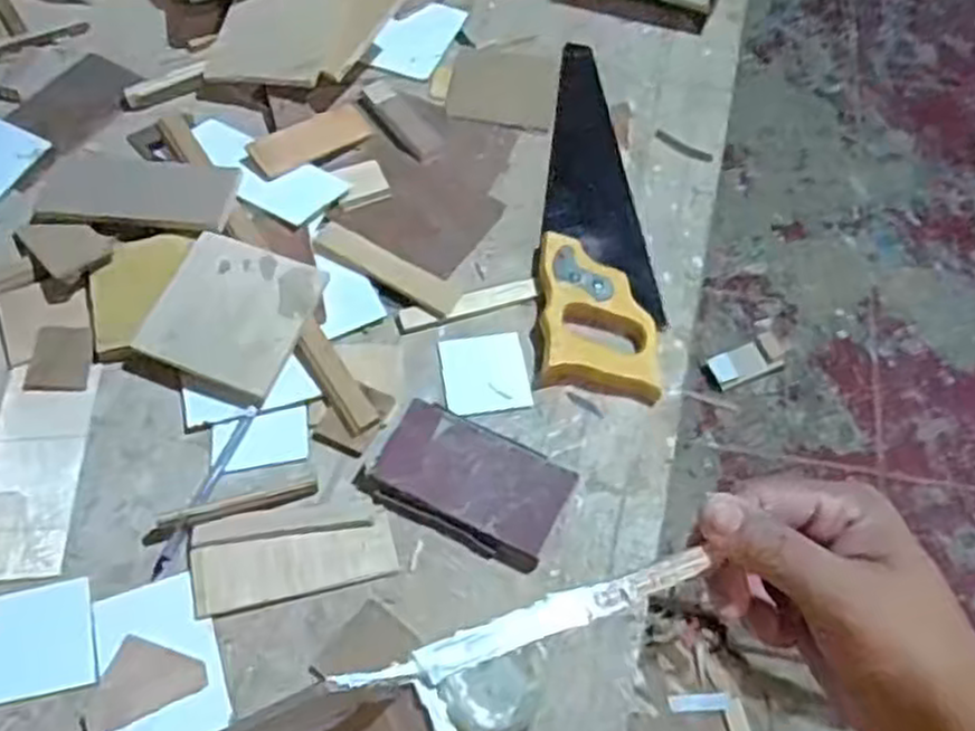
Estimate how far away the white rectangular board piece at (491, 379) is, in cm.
67.8
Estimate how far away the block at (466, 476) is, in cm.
61.8
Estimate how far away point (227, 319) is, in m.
0.66
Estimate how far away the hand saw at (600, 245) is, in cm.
75.7
